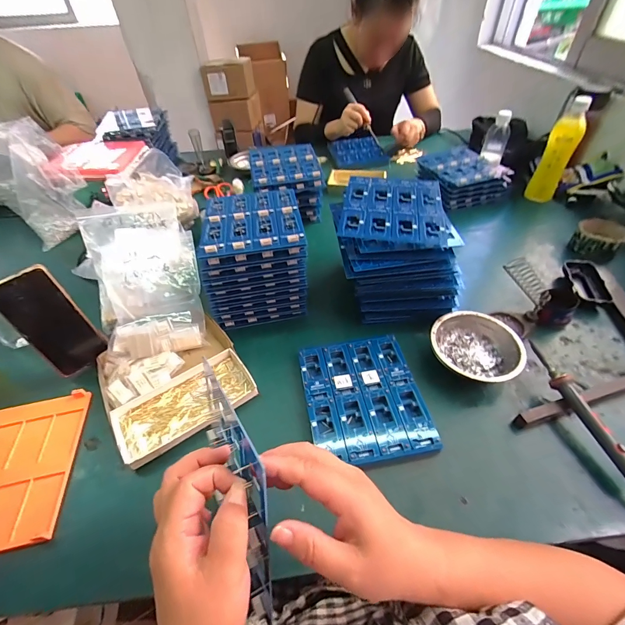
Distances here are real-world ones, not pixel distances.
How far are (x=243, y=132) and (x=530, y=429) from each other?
1.98 meters

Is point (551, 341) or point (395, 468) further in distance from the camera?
point (551, 341)

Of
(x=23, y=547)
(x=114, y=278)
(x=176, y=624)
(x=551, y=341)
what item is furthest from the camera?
(x=114, y=278)

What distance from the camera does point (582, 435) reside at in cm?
41.6

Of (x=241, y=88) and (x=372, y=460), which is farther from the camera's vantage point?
(x=241, y=88)

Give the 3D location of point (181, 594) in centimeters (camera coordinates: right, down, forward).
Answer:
(-7.7, 16.6, 19.2)

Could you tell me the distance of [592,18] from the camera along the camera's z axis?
2.546 feet

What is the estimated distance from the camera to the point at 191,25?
158.9 centimetres

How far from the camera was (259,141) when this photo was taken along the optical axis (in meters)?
1.96

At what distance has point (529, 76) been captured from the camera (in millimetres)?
966

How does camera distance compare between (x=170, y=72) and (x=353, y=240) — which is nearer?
(x=353, y=240)

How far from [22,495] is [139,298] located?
0.31m

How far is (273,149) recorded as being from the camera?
813 mm

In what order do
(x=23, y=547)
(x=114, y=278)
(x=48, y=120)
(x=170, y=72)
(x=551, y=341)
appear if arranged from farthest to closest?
(x=170, y=72), (x=48, y=120), (x=114, y=278), (x=551, y=341), (x=23, y=547)

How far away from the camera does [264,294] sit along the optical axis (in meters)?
0.55

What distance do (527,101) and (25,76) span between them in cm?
157.0

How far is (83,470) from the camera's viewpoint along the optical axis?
424 mm

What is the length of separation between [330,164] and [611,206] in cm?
70.3

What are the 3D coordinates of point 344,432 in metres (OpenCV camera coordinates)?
(0.042, 0.160, 0.432)

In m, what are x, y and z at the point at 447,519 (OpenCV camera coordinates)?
(0.155, 0.237, 0.373)

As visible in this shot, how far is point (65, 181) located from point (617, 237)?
44.25 inches

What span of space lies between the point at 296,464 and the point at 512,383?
0.38m

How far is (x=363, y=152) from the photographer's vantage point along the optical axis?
3.322ft
